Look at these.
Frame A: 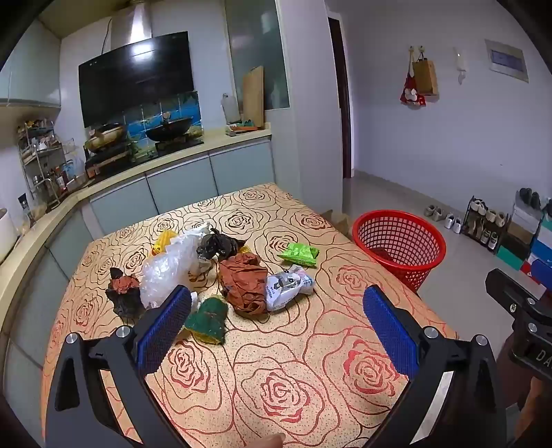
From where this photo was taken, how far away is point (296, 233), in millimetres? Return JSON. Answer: {"estimate_mm": 418}
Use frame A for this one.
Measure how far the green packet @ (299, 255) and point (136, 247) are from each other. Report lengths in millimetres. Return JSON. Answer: {"estimate_mm": 394}
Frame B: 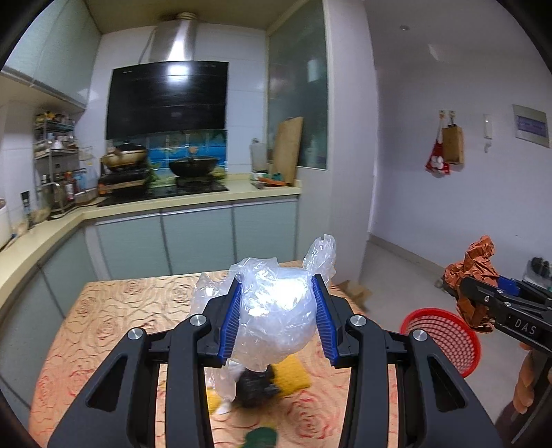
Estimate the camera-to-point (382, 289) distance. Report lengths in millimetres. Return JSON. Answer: {"estimate_mm": 1517}
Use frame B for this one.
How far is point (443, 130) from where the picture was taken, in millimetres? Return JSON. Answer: {"estimate_mm": 1294}
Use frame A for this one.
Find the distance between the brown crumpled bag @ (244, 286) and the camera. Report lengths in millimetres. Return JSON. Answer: {"estimate_mm": 257}
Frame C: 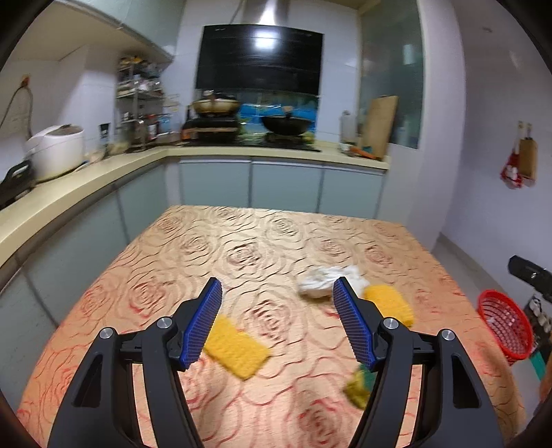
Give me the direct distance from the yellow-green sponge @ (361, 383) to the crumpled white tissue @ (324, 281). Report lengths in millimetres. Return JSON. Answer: {"estimate_mm": 136}
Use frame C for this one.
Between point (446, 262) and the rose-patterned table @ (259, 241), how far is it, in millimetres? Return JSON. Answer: {"estimate_mm": 2066}
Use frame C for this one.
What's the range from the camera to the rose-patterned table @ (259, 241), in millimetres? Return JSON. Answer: {"estimate_mm": 407}
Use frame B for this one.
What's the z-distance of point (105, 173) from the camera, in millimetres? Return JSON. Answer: {"estimate_mm": 1075}
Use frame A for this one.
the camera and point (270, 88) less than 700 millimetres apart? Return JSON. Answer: {"estimate": false}
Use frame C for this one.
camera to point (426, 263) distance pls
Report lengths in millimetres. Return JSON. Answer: {"estimate_mm": 368}
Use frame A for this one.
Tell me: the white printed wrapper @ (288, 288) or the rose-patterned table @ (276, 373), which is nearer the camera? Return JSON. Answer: {"estimate": "rose-patterned table"}
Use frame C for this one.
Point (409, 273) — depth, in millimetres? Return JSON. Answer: {"estimate_mm": 338}
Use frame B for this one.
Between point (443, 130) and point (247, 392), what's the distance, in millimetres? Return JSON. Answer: {"estimate_mm": 2152}
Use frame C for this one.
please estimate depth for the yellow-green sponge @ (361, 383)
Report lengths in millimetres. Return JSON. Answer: {"estimate_mm": 147}
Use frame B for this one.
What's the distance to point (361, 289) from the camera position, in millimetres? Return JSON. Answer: {"estimate_mm": 1146}
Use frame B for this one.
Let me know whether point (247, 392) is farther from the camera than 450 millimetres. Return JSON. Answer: {"estimate": false}
